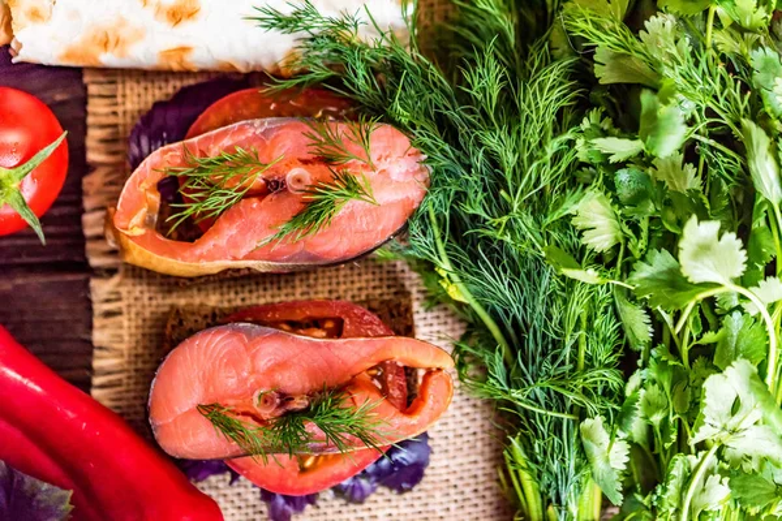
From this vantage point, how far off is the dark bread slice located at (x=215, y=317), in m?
Its depth is about 0.496 meters.
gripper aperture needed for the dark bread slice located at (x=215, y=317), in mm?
Looks like 103 millimeters.
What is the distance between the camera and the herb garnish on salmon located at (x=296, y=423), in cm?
About 45.5 centimeters from the camera.
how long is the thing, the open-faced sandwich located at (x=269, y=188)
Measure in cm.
It's 12.5 centimeters long.
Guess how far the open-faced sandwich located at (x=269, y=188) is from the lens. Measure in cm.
Looks like 46.6 centimeters.
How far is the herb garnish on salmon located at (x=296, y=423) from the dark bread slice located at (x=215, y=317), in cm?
Looks like 6.8 centimeters.
